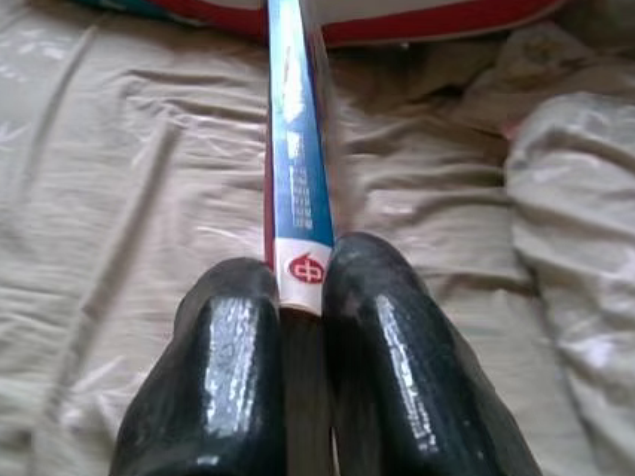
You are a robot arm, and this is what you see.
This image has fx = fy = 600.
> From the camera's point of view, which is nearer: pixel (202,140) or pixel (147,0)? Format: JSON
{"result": "pixel (202,140)"}
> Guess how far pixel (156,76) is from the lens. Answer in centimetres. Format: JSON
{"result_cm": 79.9}
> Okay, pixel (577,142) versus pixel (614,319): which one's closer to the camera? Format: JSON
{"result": "pixel (614,319)"}
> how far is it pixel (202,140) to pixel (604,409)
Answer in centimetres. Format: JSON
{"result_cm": 49.8}
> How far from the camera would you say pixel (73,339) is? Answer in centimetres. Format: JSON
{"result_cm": 45.4}
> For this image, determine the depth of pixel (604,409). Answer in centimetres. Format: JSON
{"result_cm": 42.9}
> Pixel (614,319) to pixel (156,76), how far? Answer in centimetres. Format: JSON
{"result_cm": 62.5}
